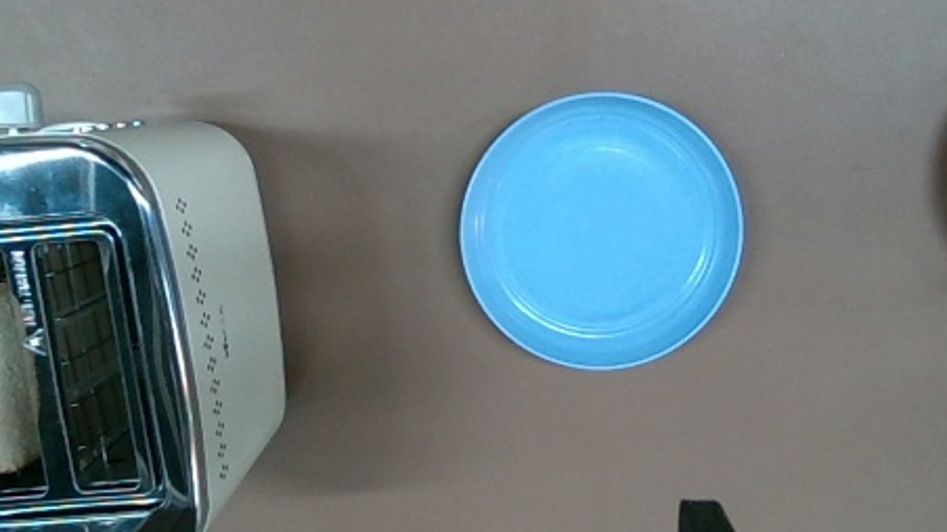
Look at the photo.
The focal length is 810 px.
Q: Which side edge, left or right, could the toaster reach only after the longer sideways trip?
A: right
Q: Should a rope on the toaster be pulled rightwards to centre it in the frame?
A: yes
